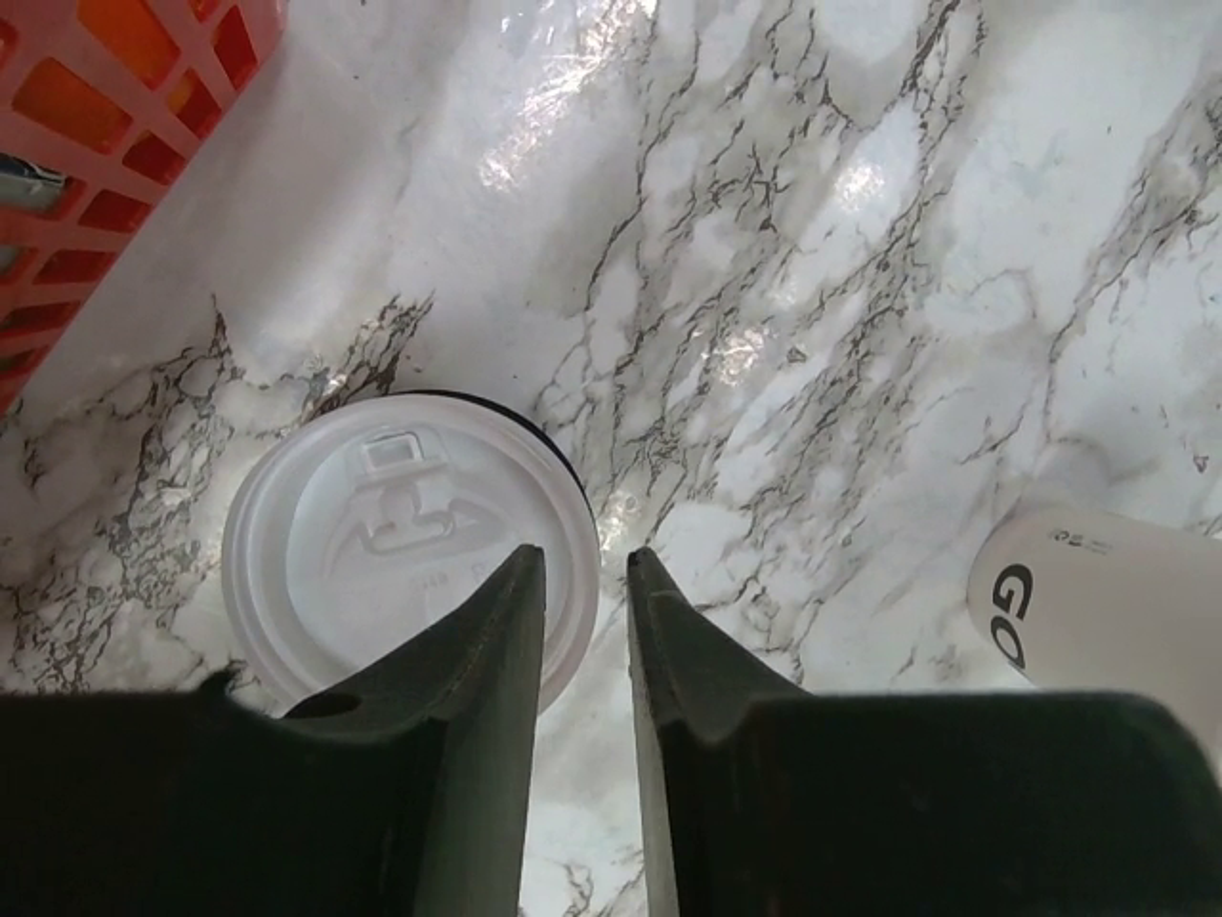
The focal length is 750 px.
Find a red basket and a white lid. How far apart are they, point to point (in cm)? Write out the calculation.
Red basket: pixel (117, 86), depth ≈ 11.9 cm
White lid: pixel (367, 526), depth ≈ 19.9 cm
Gap in the image plane ≈ 7.8 cm
Depth gap = 19.9 − 11.9 = 8.0 cm
Straight-line distance = √(gap in the image plane² + depth gap²) = √(7.8² + 8.0²) = 11.2 cm
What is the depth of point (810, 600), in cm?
27.0
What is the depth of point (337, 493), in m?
0.196
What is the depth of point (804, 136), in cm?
23.0
